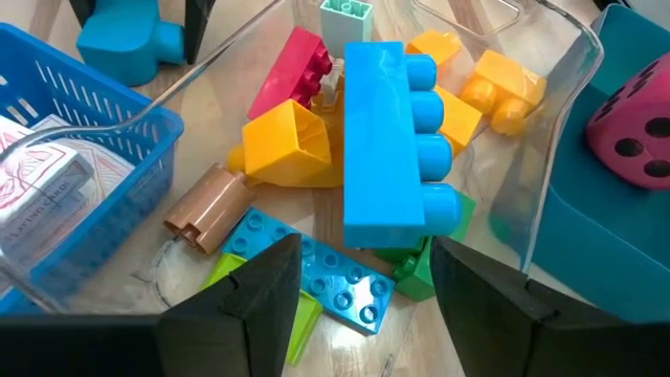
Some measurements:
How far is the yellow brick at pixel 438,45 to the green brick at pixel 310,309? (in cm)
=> approx. 23.5 centimeters
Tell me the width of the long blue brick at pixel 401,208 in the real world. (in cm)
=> approx. 5.7 centimeters
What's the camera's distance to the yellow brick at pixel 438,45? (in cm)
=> approx. 28.3 centimeters
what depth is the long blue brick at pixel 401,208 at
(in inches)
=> approx. 6.3 inches
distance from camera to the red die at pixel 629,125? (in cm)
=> approx. 26.6 centimeters
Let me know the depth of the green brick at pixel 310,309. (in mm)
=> approx. 174 millimeters
